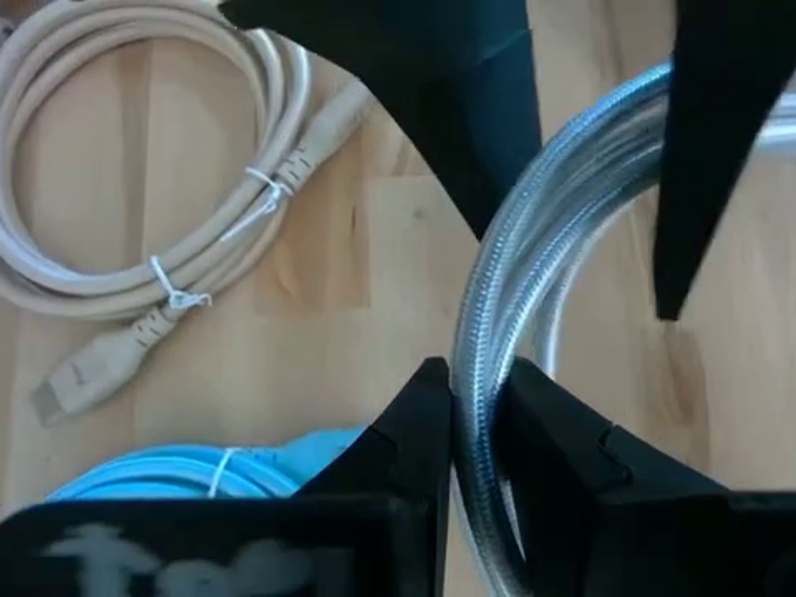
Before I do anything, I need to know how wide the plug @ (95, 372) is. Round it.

~2 cm

